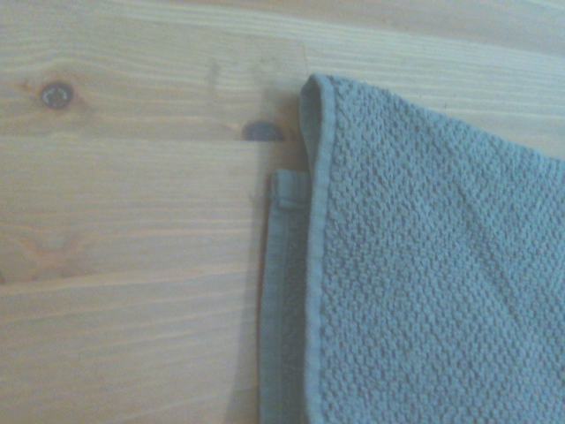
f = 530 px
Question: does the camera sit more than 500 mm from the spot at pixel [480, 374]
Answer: No

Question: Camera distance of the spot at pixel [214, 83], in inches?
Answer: 8.6 in

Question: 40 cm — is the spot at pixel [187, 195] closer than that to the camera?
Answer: Yes

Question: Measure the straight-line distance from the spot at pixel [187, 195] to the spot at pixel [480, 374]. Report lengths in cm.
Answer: 13.9 cm

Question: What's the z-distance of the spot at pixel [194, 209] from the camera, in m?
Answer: 0.203 m

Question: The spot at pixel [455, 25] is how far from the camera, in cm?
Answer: 29.9 cm

